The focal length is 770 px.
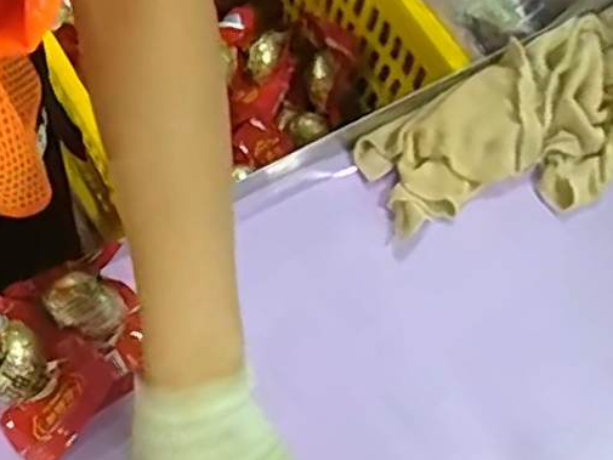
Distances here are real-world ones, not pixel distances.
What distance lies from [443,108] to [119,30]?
0.309 meters

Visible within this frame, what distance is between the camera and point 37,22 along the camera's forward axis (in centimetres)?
30.3

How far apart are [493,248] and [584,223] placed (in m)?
0.082

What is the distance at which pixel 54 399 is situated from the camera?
492 mm

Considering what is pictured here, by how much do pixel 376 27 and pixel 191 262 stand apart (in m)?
0.431

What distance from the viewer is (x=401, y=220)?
58.9 centimetres

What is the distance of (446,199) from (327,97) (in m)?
0.245

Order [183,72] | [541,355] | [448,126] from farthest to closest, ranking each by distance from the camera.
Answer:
[541,355] > [448,126] > [183,72]

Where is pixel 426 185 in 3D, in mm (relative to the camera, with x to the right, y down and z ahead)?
(84, -31, 604)

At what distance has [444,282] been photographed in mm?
811

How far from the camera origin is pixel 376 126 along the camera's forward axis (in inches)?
23.87

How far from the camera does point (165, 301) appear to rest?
0.375m

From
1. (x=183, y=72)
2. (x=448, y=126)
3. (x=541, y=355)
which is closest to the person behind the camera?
(x=183, y=72)

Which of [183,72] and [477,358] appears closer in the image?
[183,72]

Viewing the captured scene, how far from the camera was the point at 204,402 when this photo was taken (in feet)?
1.228

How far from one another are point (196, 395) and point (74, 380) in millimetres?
153

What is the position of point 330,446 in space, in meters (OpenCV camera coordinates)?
(0.016, 0.174, 0.612)

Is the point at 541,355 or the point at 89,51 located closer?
the point at 89,51

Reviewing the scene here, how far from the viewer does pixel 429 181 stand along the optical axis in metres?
0.606

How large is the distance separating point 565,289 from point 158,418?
0.494 metres

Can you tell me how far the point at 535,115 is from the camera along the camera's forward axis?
0.620 m

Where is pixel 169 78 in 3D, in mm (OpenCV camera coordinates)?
(-65, -69, 353)
